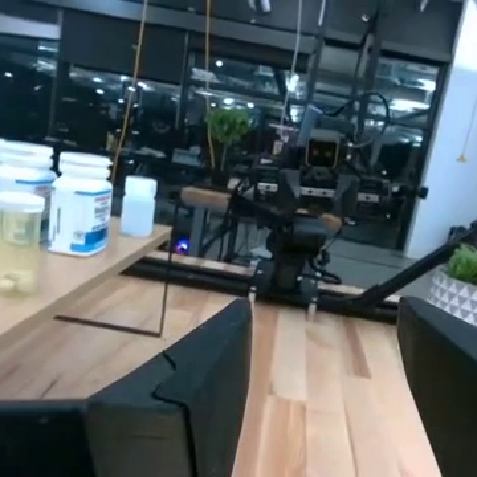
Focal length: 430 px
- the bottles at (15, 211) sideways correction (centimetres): left by 16.9
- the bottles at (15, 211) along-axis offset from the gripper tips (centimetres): 14.4
